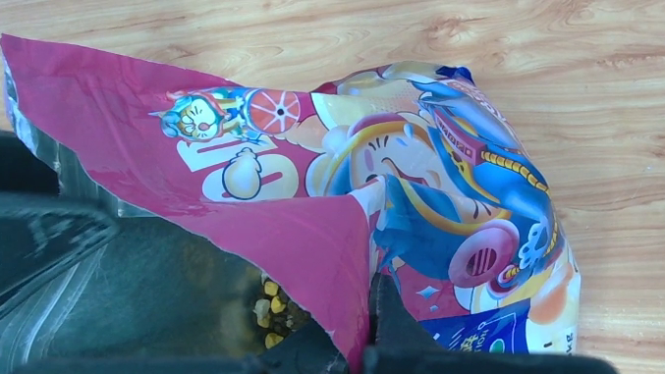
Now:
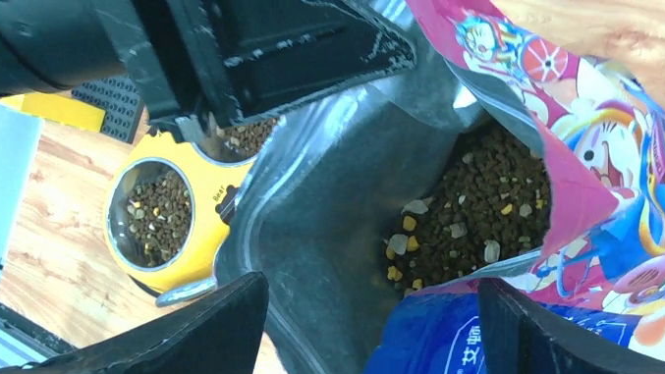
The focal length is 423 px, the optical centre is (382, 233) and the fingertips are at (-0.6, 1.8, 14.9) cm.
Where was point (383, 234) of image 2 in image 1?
[250, 304]
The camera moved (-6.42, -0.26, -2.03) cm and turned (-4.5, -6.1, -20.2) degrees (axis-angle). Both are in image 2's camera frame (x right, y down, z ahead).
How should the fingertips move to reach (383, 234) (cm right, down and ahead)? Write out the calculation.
Same point in image 1: (250, 304)
Lens distortion: small
Without the rotation = (250, 304) rotated by (4.5, 6.1, 20.2) degrees = (288, 229)
Parallax in x = 288 − 383 = -95 px
Pixels from centre = 288 − 382 = -94 px
Depth = (focal length × move right − pixels from centre × move ahead) / parallax = (423 × (-6.42) − (-94) × (-2.03)) / (-95) = (-2715.66 − 190.82) / (-95) = -2906.48 / (-95) = 30.6 cm
Right of the camera = (x − centre x) × depth / focal length = (383 − 382) × 30.6 / 423 = 0.1 cm
Down from the camera = (y − centre y) × depth / focal length = (234 − 233) × 30.6 / 423 = 0.1 cm
Offset = (right, down, depth) − fingertips = (0.1, 0.1, 30.6) − (-0.6, 1.8, 14.9) = (0.7, -1.7, 15.7) cm
Between the fingers? no
